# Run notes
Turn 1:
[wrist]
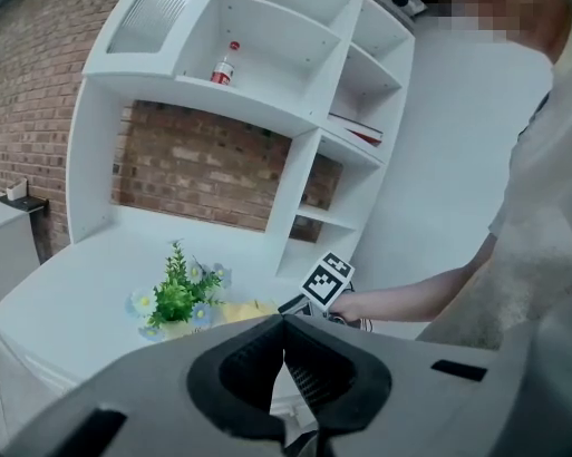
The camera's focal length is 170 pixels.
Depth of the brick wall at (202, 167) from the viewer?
0.657 metres

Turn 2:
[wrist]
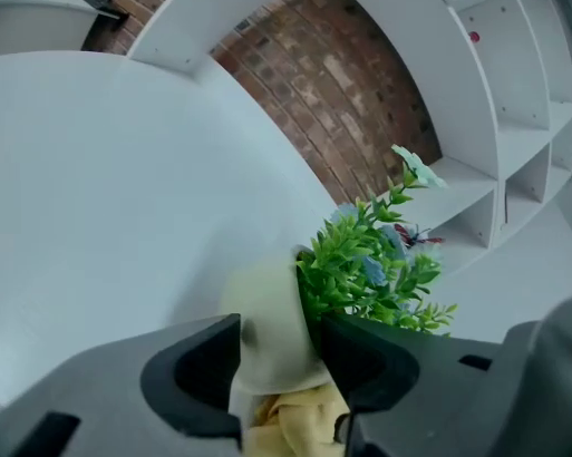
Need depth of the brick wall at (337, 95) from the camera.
0.447 metres

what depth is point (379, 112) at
0.459 metres

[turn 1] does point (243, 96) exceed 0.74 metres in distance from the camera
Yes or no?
no

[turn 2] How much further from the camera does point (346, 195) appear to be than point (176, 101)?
0.399 metres

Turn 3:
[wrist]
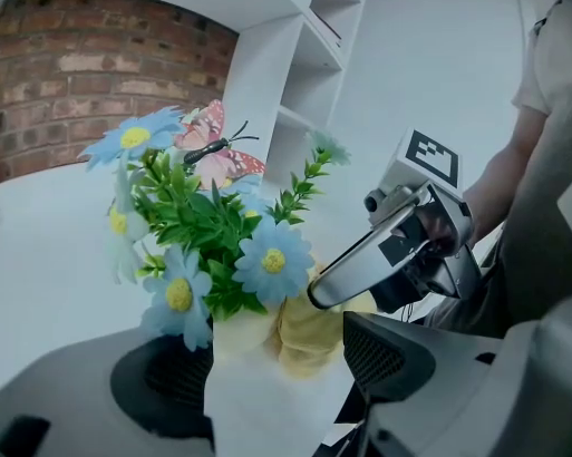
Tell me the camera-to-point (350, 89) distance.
0.485 metres

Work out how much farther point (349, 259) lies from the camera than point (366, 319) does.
0.046 metres

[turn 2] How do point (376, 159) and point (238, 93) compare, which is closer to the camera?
point (238, 93)

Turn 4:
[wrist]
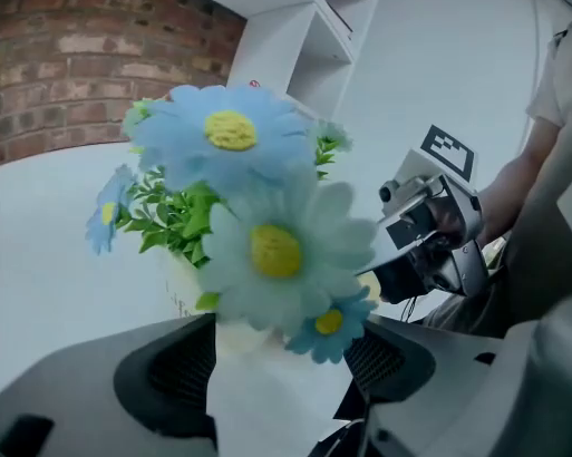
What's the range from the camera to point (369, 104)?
0.463 metres

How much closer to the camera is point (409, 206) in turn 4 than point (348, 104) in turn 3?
0.391 metres

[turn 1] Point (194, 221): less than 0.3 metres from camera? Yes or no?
no

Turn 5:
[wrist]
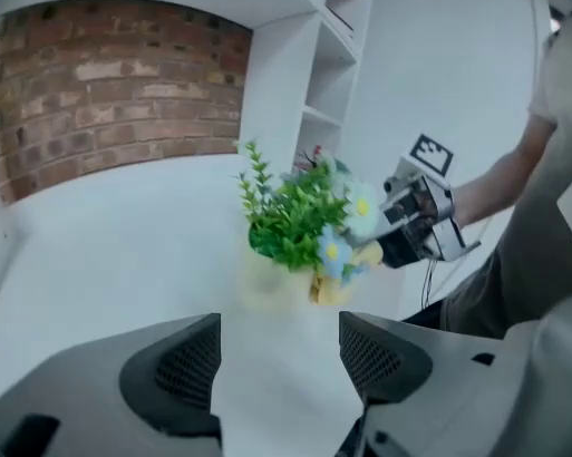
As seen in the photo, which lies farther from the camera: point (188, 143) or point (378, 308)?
point (188, 143)

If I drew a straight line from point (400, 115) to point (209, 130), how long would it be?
0.664 metres

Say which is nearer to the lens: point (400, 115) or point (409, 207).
point (409, 207)

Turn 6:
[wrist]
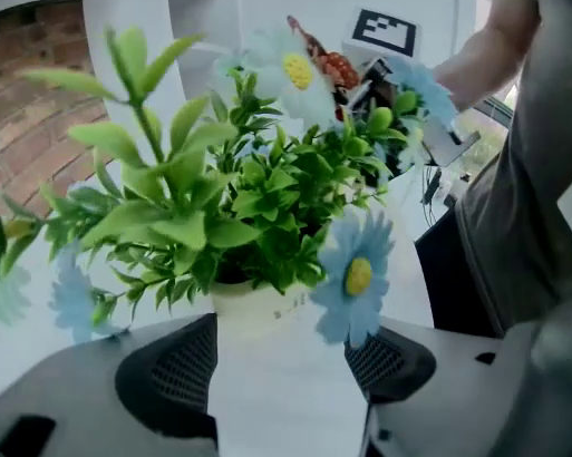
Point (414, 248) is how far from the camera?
0.209 metres

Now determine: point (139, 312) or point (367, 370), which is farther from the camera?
point (139, 312)

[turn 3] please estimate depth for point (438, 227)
0.112 metres

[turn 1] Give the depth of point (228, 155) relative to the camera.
0.671 metres

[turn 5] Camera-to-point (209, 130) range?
0.508 metres

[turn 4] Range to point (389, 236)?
0.112 metres

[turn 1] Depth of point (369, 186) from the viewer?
0.595 metres

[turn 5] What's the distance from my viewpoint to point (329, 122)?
0.494 metres

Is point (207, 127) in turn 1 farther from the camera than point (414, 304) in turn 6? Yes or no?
yes

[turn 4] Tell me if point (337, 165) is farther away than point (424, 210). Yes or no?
yes

